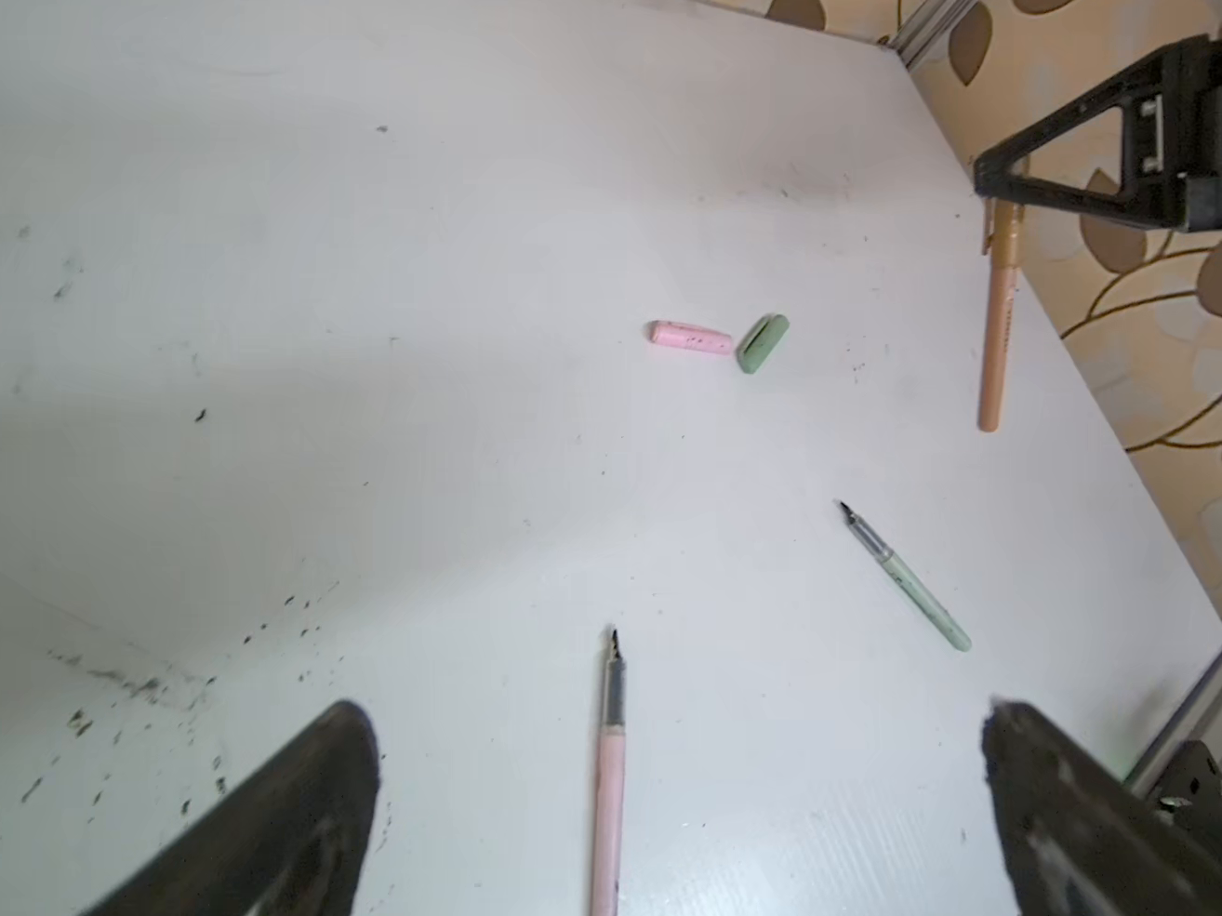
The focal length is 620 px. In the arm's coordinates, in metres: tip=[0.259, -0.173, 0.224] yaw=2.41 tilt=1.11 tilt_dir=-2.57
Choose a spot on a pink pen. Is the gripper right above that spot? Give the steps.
Pink pen: pixel (608, 801)
Where the gripper would land: (426, 788)
Error right in the image ≈ 0.076 m
Error up in the image ≈ -0.004 m
Image right, in the arm's axes = (cos(yaw), sin(yaw)) = (cos(2.41), sin(2.41)) = (-0.744, 0.668)
Image up, in the arm's axes = (-sin(yaw), cos(yaw)) = (-0.668, -0.744)
Move = error right × image right + error up × image up = 0.076 × (-0.744, 0.668) + (-0.004) × (-0.668, -0.744) = (-0.054, 0.054) m
New position = tip + move = (0.259, -0.173) + (-0.054, 0.054) = (0.205, -0.119) m
Distance to move = √((-0.054)² + 0.054²) = 0.076 m
Lined up (within 0.02 m)? 0.076 ≥ 0.02, so no
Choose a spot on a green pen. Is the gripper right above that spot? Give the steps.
Green pen: pixel (894, 564)
Where the gripper would land: (426, 788)
Error right in the image ≈ 0.269 m
Error up in the image ≈ 0.121 m
Image right, in the arm's axes = (cos(yaw), sin(yaw)) = (cos(2.41), sin(2.41)) = (-0.744, 0.668)
Image up, in the arm's axes = (-sin(yaw), cos(yaw)) = (-0.668, -0.744)
Move = error right × image right + error up × image up = 0.269 × (-0.744, 0.668) + 0.121 × (-0.668, -0.744) = (-0.281, 0.090) m
New position = tip + move = (0.259, -0.173) + (-0.281, 0.090) = (-0.022, -0.083) m
Distance to move = √((-0.281)² + 0.090²) = 0.295 m
Lined up (within 0.02 m)? 0.295 ≥ 0.02, so no
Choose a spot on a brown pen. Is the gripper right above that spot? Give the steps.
Brown pen: pixel (1005, 219)
Where the gripper would land: (426, 788)
Error right in the image ≈ 0.185 m
Error up in the image ≈ 0.213 m
Image right, in the arm's axes = (cos(yaw), sin(yaw)) = (cos(2.41), sin(2.41)) = (-0.744, 0.668)
Image up, in the arm's axes = (-sin(yaw), cos(yaw)) = (-0.668, -0.744)
Move = error right × image right + error up × image up = 0.185 × (-0.744, 0.668) + 0.213 × (-0.668, -0.744) = (-0.280, -0.035) m
New position = tip + move = (0.259, -0.173) + (-0.280, -0.035) = (-0.021, -0.208) m
Distance to move = √((-0.280)² + (-0.035)²) = 0.282 m
Lined up (within 0.02 m)? 0.282 ≥ 0.02, so no
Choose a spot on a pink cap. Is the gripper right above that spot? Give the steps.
Pink cap: pixel (683, 336)
Where the gripper would land: (426, 788)
Error right in the image ≈ 0.106 m
Error up in the image ≈ 0.236 m
Image right, in the arm's axes = (cos(yaw), sin(yaw)) = (cos(2.41), sin(2.41)) = (-0.744, 0.668)
Image up, in the arm's axes = (-sin(yaw), cos(yaw)) = (-0.668, -0.744)
Move = error right × image right + error up × image up = 0.106 × (-0.744, 0.668) + 0.236 × (-0.668, -0.744) = (-0.237, -0.105) m
New position = tip + move = (0.259, -0.173) + (-0.237, -0.105) = (0.022, -0.278) m
Distance to move = √((-0.237)² + (-0.105)²) = 0.259 m
Lined up (within 0.02 m)? 0.259 ≥ 0.02, so no
